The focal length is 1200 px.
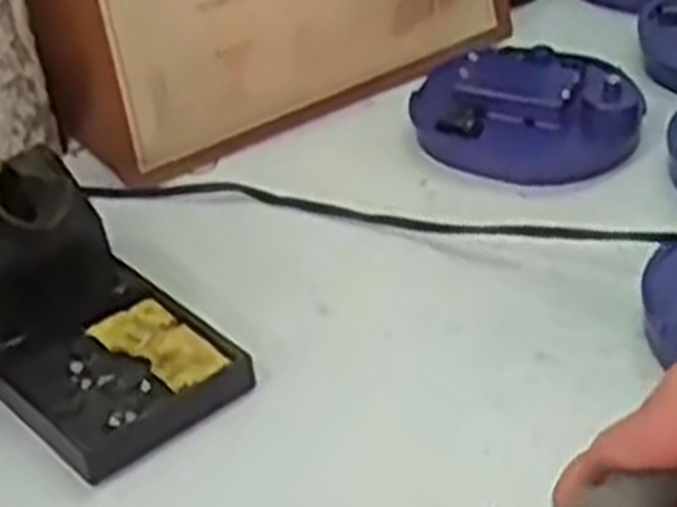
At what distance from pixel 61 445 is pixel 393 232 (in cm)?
16.9

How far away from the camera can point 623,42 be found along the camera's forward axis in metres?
0.628

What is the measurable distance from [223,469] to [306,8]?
9.77 inches

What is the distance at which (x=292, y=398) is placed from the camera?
0.441m

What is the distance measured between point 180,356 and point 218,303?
0.041m

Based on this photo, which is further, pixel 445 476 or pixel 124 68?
pixel 124 68

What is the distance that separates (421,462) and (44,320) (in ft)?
0.503

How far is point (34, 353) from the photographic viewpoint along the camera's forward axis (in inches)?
17.85

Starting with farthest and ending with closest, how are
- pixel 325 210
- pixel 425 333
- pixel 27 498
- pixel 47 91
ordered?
pixel 47 91 → pixel 325 210 → pixel 425 333 → pixel 27 498

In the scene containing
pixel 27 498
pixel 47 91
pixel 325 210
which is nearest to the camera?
pixel 27 498

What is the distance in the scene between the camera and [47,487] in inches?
16.12

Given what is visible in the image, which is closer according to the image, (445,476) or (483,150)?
(445,476)

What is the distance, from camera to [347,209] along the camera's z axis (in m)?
0.526

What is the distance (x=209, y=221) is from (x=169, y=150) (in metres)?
0.065

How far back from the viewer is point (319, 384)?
0.447m

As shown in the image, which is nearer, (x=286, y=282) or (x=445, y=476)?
(x=445, y=476)

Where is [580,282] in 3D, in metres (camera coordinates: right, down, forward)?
(0.096, 0.011, 0.471)

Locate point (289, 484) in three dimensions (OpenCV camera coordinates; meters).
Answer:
(-0.017, 0.079, 0.410)

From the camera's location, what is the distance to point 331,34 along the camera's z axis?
584 millimetres

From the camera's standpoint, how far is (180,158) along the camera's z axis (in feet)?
1.877

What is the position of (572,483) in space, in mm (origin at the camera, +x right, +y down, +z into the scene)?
(59, 57, 296)

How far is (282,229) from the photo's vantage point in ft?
1.694

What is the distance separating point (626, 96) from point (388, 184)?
11.7 cm
